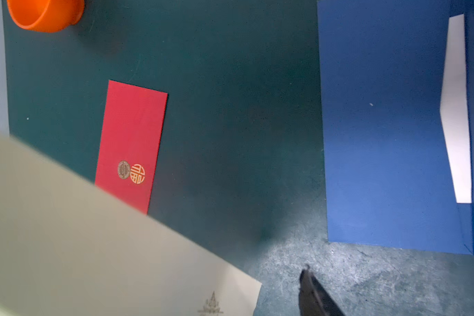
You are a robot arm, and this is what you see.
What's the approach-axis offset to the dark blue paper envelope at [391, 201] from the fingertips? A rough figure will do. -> 11 cm.
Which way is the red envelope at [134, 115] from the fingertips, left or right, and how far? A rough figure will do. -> 14 cm to the left.
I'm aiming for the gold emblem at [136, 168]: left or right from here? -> Left.
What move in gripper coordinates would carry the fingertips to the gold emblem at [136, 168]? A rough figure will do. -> 14 cm to the left, 7 cm down, 22 cm forward.
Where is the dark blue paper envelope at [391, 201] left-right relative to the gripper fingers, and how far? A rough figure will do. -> 14 cm to the right.
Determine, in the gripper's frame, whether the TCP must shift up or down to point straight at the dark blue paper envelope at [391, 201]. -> Down.
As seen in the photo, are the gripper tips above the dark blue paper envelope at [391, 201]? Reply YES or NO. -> NO.
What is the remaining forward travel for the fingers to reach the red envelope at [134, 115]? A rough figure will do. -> 25 cm.
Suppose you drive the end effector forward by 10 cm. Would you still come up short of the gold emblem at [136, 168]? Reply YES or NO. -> YES.
